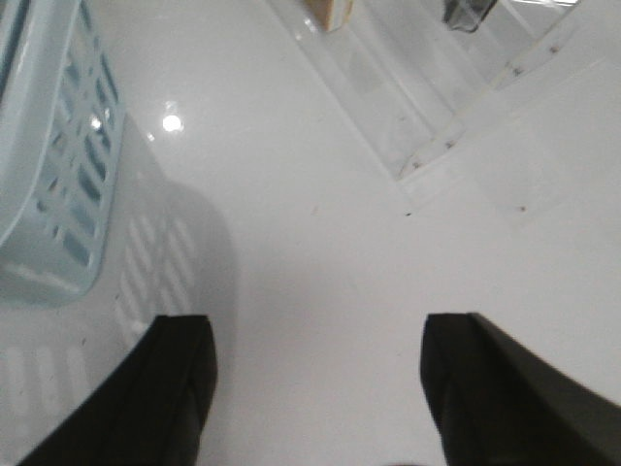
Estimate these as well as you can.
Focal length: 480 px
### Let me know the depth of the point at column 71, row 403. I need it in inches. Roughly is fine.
Approximately 12 inches.

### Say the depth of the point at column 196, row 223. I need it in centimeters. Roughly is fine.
Approximately 35 centimeters.

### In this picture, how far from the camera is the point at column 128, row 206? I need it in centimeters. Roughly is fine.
Approximately 35 centimeters.

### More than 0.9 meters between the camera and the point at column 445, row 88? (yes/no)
No.

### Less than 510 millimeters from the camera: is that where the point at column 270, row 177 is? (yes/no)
Yes.

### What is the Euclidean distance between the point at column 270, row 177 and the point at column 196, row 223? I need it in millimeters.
Approximately 66 millimeters.

